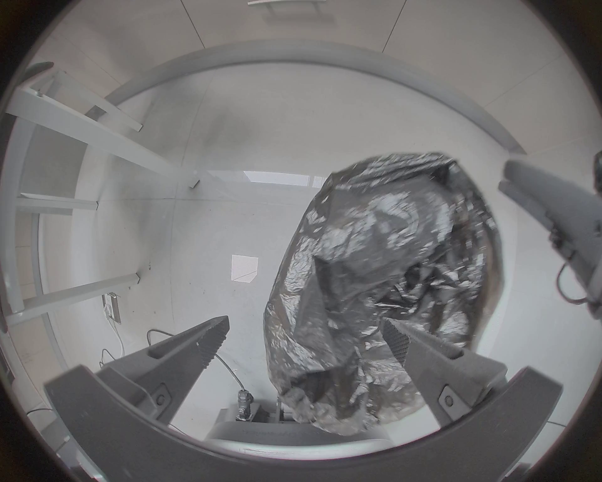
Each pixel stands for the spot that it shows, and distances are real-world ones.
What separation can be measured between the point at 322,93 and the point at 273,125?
0.17m

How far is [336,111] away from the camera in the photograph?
0.34 m

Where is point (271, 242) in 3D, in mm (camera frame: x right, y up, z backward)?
(-64, -3, -344)

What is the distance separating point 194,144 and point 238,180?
17.7 cm

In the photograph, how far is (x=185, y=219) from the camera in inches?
13.35

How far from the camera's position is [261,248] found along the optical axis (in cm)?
34.4

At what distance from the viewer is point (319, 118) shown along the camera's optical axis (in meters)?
0.34

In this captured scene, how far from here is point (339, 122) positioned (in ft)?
1.12

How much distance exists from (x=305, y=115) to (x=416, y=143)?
307 millimetres

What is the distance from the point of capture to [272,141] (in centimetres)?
34.0

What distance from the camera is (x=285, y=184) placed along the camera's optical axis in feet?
1.12

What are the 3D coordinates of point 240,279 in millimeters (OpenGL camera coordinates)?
(-137, -86, -344)

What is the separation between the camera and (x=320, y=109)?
0.34 metres

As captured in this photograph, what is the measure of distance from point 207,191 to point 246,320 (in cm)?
31.4

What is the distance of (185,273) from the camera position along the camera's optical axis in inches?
13.44

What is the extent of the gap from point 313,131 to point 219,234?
1.063 feet

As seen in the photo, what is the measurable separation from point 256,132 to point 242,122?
52mm

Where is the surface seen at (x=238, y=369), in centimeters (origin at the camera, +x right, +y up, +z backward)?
(-16.9, -34.4, -34.9)
